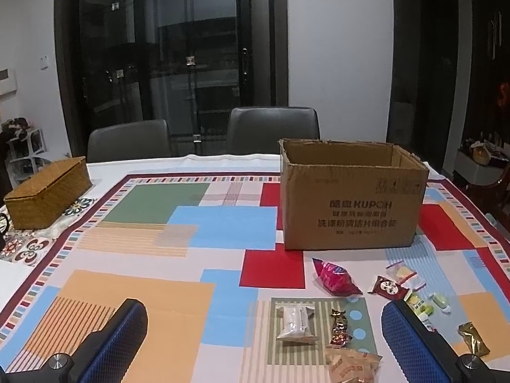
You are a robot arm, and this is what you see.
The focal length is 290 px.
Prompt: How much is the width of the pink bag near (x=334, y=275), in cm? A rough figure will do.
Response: 4 cm, roughly.

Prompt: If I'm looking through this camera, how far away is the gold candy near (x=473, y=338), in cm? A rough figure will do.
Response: The gold candy near (x=473, y=338) sits about 28 cm away.

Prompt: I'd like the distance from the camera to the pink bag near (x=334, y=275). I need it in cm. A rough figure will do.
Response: It's roughly 38 cm from the lens.

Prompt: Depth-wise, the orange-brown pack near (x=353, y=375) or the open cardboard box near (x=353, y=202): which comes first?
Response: The orange-brown pack is closest.

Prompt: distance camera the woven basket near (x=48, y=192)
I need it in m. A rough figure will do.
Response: Looks like 0.56 m.

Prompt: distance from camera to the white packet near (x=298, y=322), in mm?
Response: 319 mm from the camera.

